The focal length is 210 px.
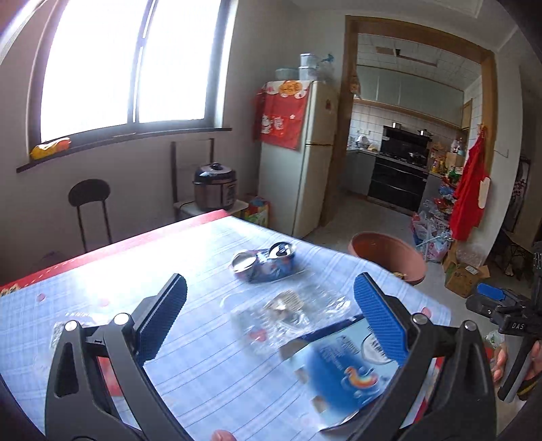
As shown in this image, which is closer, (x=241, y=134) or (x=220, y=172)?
(x=220, y=172)

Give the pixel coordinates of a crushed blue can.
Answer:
(264, 263)

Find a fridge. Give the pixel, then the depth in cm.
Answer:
(304, 156), 152.5 cm

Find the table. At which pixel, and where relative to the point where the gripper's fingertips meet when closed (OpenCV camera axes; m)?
(101, 281), offset (-0.324, 0.086, 0.156)

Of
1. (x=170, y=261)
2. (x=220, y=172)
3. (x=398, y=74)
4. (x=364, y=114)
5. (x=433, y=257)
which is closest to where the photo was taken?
(x=170, y=261)

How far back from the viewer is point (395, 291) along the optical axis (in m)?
0.309

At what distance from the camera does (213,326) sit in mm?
263

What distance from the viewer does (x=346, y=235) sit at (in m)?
2.074

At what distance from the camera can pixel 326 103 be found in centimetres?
143.7

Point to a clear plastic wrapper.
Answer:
(288,305)

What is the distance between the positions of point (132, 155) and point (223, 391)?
4.176ft

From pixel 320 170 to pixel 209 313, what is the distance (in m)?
1.658

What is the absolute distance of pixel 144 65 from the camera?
2.913 ft

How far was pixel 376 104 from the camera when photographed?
286.5 cm

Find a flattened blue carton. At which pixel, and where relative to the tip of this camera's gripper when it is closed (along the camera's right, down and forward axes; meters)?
[341, 369], offset (0.079, 0.135, 0.048)

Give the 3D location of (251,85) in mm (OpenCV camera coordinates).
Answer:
(-172, -1132, 1532)

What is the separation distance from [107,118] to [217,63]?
96.7cm

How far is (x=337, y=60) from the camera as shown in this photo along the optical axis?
1502 millimetres

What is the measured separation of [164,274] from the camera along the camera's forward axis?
13.47 inches

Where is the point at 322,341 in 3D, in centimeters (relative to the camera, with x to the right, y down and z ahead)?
(6.3, 15.2, 22.1)

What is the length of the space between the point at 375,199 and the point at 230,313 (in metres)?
3.372

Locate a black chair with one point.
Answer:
(89, 193)

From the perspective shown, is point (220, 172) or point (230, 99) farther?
point (230, 99)
